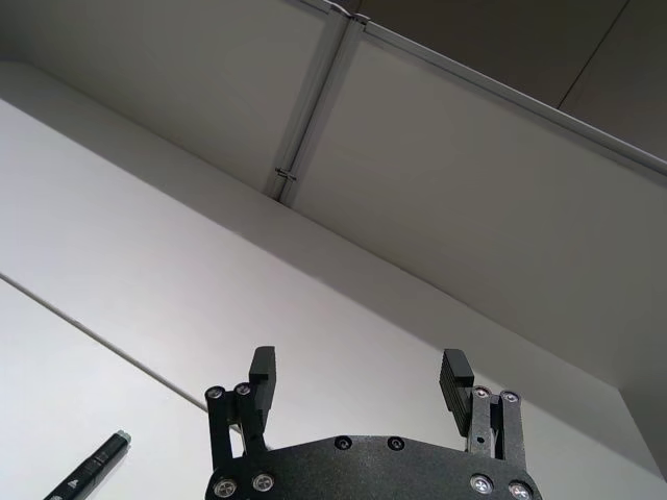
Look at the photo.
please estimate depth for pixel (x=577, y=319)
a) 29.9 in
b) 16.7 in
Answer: a)
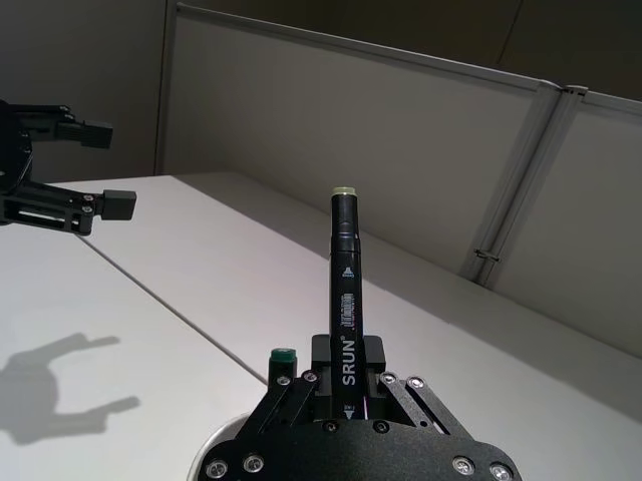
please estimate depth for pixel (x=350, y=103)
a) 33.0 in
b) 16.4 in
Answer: a)
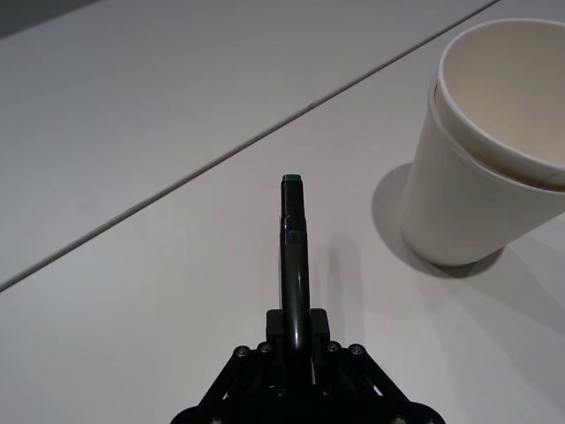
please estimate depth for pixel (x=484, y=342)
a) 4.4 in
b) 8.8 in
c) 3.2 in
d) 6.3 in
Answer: b)
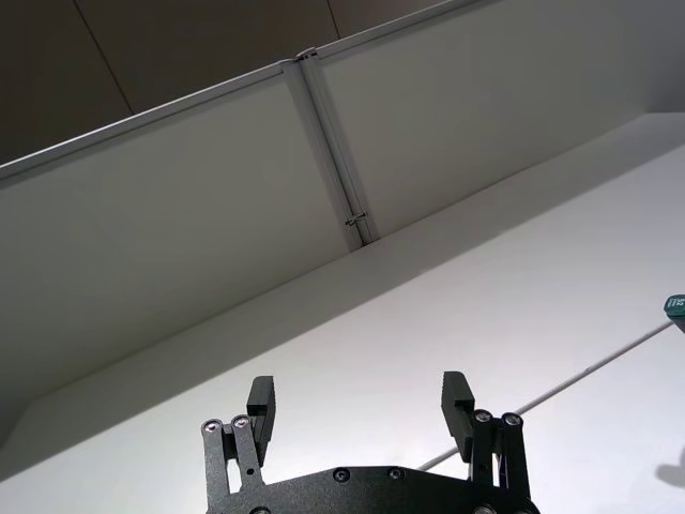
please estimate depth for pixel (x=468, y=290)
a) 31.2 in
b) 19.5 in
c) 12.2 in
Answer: b)
